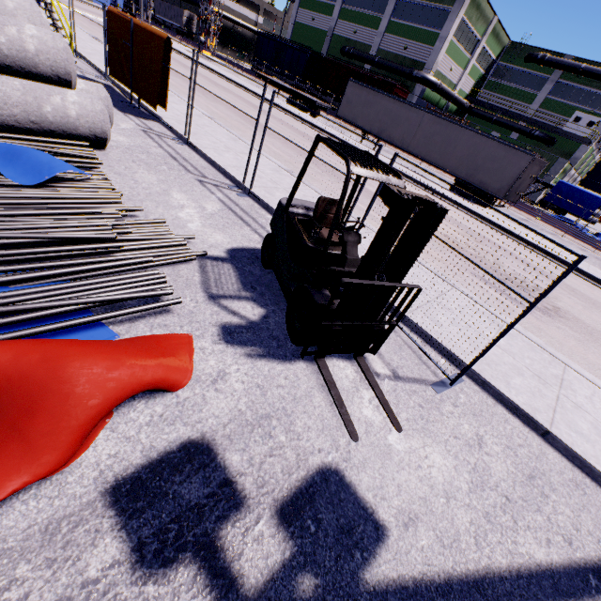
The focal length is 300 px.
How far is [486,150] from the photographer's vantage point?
61.1 ft

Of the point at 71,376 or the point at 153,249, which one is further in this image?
the point at 153,249

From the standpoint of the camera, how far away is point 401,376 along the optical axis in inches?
166

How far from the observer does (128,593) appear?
6.03 feet

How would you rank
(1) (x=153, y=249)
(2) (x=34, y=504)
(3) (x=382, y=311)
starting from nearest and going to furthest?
(2) (x=34, y=504), (3) (x=382, y=311), (1) (x=153, y=249)

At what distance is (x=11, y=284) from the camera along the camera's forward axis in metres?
3.14

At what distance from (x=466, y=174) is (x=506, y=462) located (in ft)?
68.1

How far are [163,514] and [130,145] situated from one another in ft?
26.8

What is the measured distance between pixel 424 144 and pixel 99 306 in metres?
23.7

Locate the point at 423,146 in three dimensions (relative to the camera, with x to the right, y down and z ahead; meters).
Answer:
(8.66, -10.85, 21.23)

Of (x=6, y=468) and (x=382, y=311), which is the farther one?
(x=382, y=311)

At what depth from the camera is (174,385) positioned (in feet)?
9.33

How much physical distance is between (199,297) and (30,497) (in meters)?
2.51

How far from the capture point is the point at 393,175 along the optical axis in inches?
148

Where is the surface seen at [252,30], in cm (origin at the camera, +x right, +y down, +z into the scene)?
(-994, -5548, 6175)

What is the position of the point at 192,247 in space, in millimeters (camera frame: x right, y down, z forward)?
(-1764, -870, 4930)

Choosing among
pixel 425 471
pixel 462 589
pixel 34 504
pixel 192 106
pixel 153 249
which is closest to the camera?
pixel 34 504

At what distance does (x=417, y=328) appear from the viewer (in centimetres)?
519

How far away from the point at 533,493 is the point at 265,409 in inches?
128

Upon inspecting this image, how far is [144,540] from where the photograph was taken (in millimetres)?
2045

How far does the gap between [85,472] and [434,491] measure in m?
3.12

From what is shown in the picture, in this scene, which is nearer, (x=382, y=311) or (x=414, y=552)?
(x=414, y=552)

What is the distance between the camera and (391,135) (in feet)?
74.5
